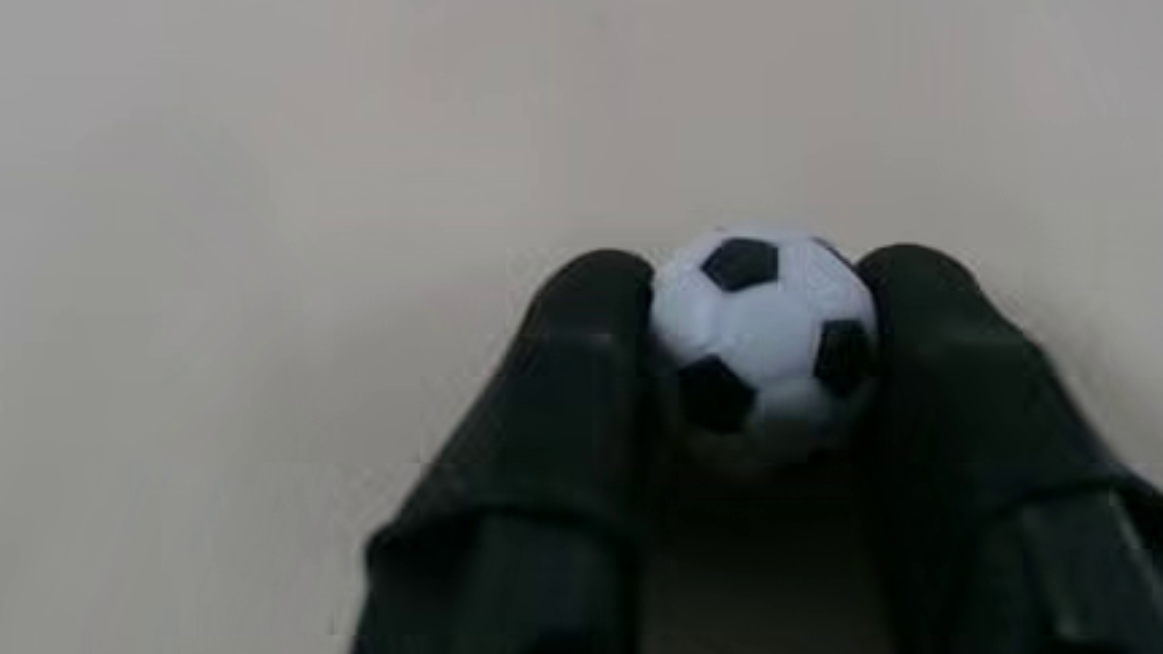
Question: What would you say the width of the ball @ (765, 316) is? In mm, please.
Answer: ~16 millimetres

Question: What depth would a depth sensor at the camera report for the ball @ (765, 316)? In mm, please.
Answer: ~78 millimetres

